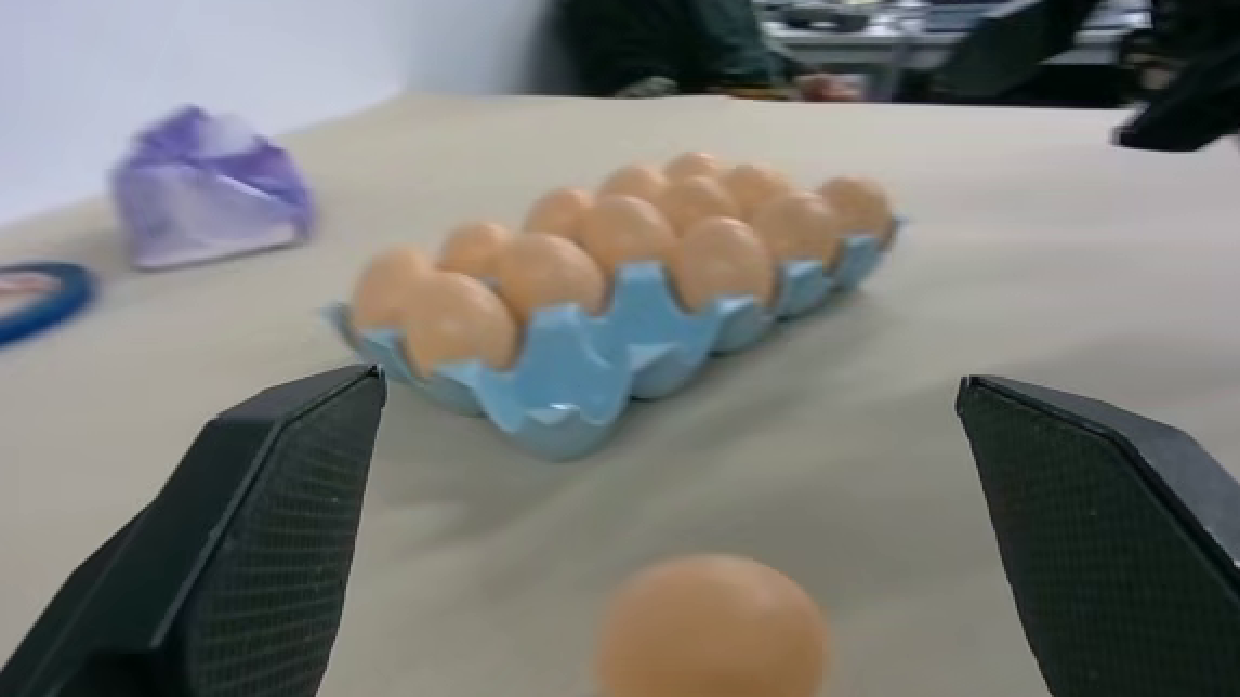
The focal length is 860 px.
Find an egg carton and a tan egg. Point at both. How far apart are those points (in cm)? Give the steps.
Egg carton: at (578, 373), depth ≈ 27.2 cm
Tan egg: at (457, 321), depth ≈ 29.1 cm
Difference in the image plane ≈ 4.5 cm
Depth difference = 29.1 − 27.2 = 1.9 cm
Distance = √(difference in the image plane² + depth difference²) = √(4.5² + 1.9²) = 4.9 cm
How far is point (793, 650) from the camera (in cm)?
16.3
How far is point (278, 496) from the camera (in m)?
0.072
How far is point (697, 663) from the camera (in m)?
0.161
